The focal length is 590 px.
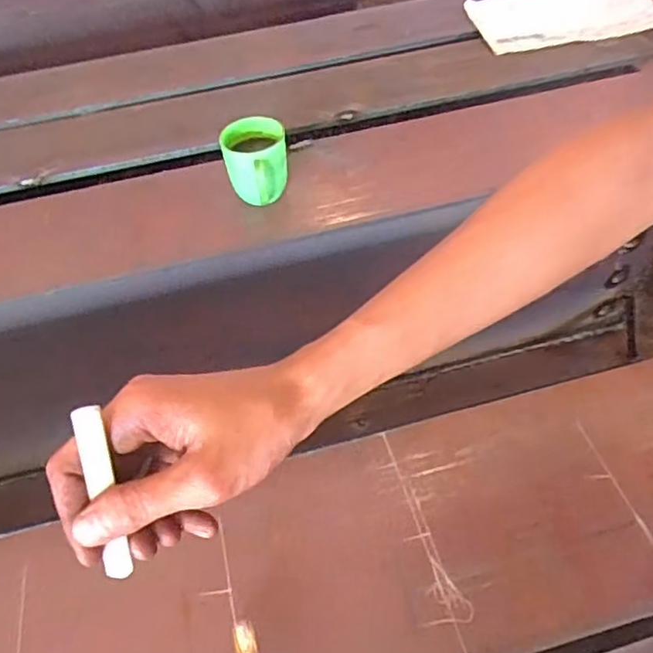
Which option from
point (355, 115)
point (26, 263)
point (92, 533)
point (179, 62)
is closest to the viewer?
point (92, 533)

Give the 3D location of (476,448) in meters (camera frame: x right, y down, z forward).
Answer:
(0.123, 0.100, 0.491)

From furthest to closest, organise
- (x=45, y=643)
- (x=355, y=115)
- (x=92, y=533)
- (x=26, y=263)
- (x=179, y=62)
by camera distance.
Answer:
(x=179, y=62)
(x=355, y=115)
(x=26, y=263)
(x=45, y=643)
(x=92, y=533)

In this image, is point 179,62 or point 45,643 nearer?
point 45,643

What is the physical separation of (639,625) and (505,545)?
94mm

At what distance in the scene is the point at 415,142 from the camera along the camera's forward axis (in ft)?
2.58

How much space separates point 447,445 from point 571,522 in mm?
105

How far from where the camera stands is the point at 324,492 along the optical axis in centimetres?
47.5

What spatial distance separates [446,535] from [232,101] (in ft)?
2.36

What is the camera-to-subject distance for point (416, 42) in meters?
0.96

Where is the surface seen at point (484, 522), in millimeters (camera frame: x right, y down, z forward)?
(119, 147, 454)

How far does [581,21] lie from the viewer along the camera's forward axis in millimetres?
956

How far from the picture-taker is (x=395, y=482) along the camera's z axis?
1.554 feet

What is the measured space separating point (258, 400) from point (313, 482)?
0.21 meters

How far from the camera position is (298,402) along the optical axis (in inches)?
11.64

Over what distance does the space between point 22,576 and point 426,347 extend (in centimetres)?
34.1

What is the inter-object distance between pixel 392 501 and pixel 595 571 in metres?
0.15

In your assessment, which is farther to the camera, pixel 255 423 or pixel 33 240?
pixel 33 240

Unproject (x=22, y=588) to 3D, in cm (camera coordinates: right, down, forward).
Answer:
(-22.0, 18.9, 42.7)

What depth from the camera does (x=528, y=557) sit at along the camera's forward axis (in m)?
0.44

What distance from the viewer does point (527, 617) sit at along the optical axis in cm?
41.1

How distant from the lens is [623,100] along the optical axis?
821 millimetres
